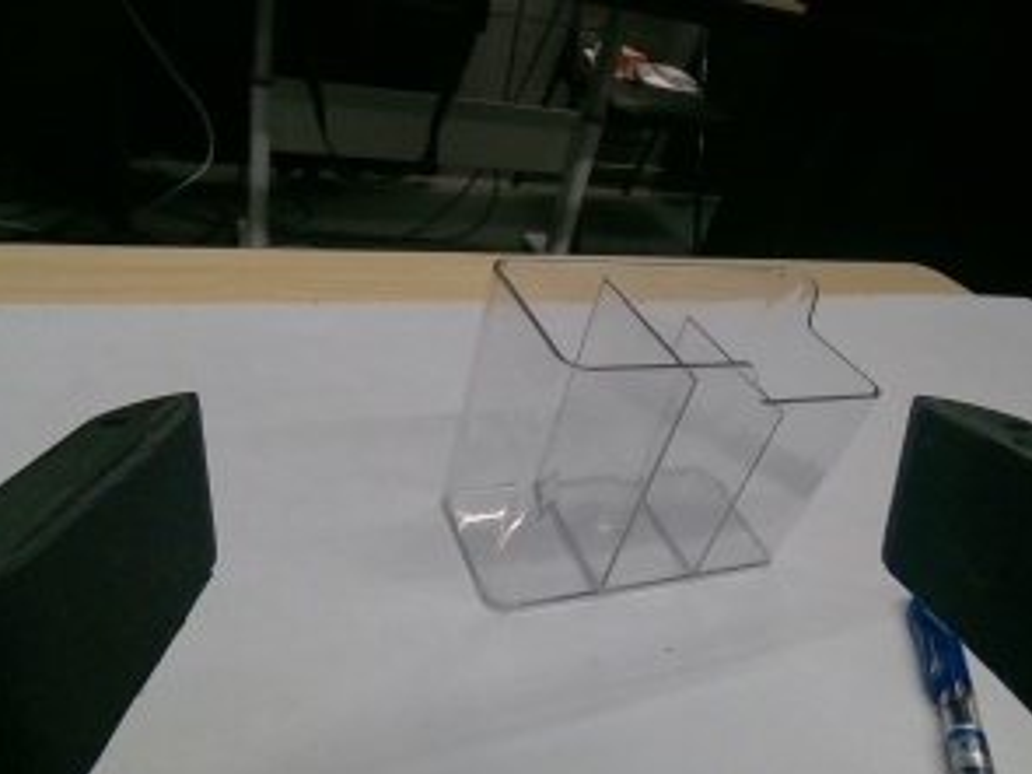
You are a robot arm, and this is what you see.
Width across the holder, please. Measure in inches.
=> ~5.4 inches.
